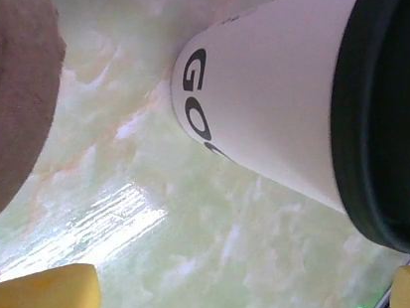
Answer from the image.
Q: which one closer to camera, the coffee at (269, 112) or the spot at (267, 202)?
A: That's the coffee at (269, 112).
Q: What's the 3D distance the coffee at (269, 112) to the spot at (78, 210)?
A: Around 9.7cm.
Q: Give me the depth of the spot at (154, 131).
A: 18.0cm, roughly.
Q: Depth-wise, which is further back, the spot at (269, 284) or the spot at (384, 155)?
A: It would be the spot at (269, 284).
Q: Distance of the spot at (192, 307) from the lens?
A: 21.1cm.
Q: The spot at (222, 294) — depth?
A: 22.1cm from the camera.
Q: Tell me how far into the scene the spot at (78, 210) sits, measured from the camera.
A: 16.7cm from the camera.
